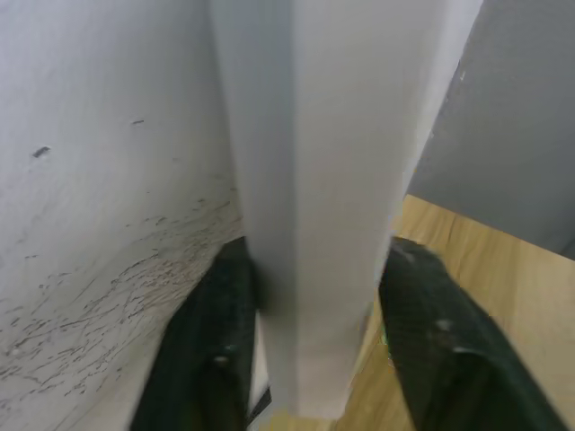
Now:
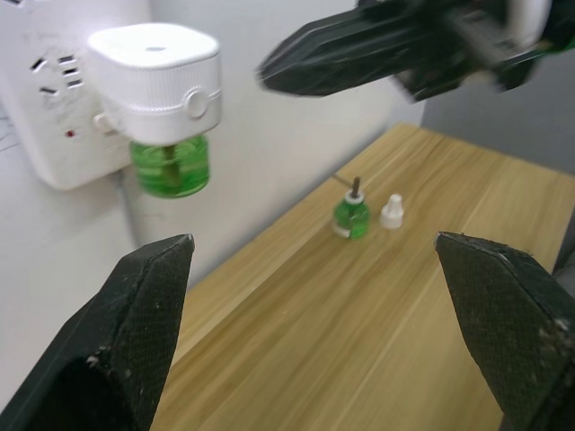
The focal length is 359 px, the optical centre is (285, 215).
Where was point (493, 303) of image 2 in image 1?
on the gripper
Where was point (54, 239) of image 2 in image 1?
out of view
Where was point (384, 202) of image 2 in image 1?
hidden
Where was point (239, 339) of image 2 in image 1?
out of view
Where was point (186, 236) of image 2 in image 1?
on the gripper
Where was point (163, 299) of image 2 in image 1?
on the gripper
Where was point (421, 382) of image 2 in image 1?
out of view
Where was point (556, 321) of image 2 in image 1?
on the gripper
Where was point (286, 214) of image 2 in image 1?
hidden
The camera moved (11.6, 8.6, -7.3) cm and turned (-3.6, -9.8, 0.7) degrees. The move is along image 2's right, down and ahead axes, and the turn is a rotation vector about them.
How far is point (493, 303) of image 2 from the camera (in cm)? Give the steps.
In image 1: it moves with the camera, so can't triangulate
Estimated depth ≈ 7.5 cm
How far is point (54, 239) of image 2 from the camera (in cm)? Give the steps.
In image 1: out of view, so can't triangulate
Estimated depth ≈ 23.5 cm
